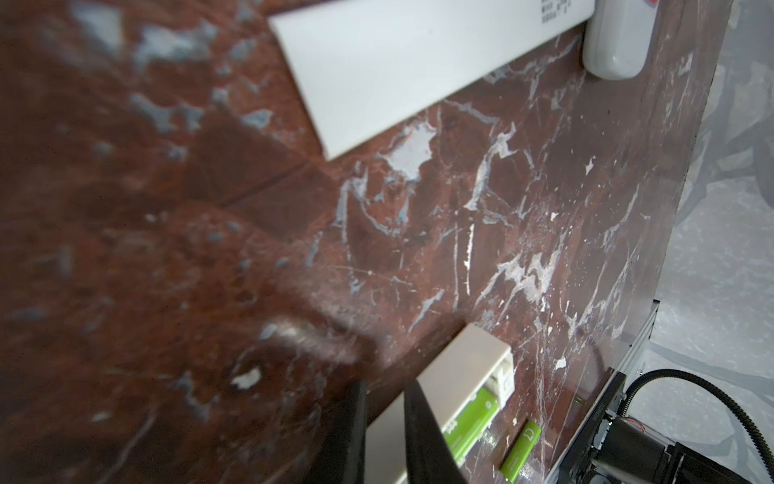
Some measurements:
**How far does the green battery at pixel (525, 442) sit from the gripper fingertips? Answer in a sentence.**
It measures 17.7cm.

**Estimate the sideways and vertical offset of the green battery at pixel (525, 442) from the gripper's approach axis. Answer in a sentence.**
The gripper should go 10.6cm to the right and 13.0cm down.

